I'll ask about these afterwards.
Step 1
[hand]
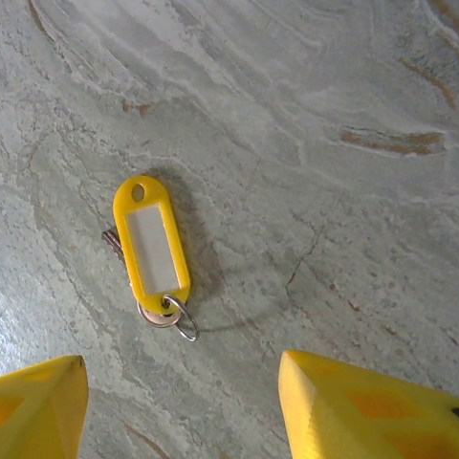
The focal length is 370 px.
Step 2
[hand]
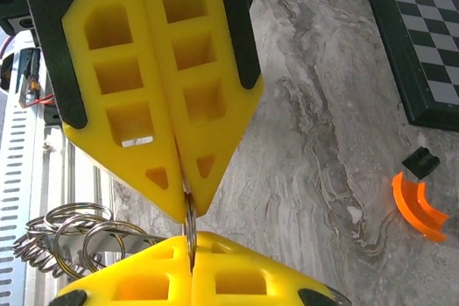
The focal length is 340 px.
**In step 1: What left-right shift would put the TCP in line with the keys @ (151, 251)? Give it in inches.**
That's 0.4 in to the left.

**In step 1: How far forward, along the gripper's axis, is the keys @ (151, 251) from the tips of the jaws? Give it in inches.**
Roughly 1.8 in.

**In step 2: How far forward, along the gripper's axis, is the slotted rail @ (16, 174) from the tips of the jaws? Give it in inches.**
That'd be 10.5 in.

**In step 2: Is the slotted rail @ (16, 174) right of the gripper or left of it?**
I'd say left.

